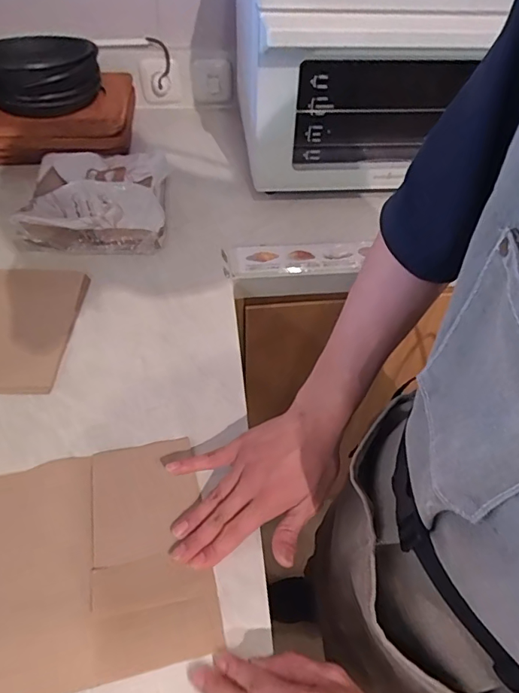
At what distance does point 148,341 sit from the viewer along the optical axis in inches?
23.57

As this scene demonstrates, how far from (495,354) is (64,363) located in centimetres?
47.9

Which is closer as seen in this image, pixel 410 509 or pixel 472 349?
pixel 472 349

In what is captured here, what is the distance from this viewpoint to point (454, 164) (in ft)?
1.14

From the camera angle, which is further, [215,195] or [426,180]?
[215,195]

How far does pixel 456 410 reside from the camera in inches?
10.71

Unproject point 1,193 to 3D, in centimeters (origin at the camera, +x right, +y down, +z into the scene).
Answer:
(-43.5, -25.8, 81.7)

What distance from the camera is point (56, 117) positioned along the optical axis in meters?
0.84

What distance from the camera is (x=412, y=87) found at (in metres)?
0.74

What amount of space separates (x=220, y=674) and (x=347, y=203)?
2.333 ft

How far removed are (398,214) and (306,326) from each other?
362 mm

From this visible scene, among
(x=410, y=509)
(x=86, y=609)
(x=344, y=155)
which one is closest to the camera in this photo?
(x=410, y=509)

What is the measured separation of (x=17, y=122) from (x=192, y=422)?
64.5cm

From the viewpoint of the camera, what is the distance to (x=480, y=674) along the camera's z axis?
27.9 centimetres

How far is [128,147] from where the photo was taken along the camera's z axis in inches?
33.78

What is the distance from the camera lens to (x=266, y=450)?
16.87 inches

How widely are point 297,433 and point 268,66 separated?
498mm

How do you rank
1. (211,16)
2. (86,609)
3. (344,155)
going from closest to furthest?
(86,609)
(344,155)
(211,16)

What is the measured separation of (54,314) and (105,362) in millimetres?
106

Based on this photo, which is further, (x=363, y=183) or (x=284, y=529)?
(x=363, y=183)

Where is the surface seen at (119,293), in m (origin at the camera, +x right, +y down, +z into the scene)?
(-0.190, -0.072, 0.649)

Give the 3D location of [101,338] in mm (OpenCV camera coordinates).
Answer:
(-199, -9, 594)

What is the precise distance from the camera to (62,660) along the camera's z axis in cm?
35.8
